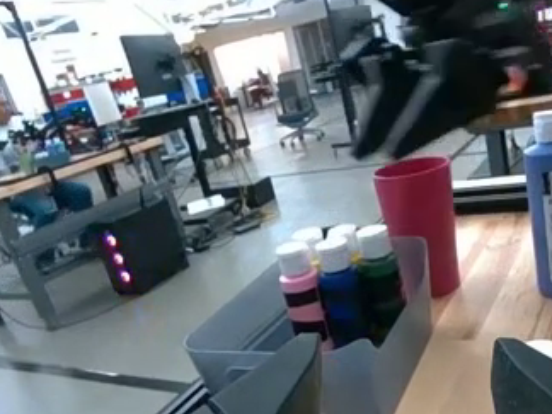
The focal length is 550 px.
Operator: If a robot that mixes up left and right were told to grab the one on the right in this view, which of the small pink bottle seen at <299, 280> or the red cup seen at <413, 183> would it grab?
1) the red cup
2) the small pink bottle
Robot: 2
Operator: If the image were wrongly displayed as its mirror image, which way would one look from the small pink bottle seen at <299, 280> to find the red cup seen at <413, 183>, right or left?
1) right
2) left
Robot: 2
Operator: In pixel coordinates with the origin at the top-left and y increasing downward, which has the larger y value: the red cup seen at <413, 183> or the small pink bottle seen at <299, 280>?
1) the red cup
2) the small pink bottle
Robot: 2
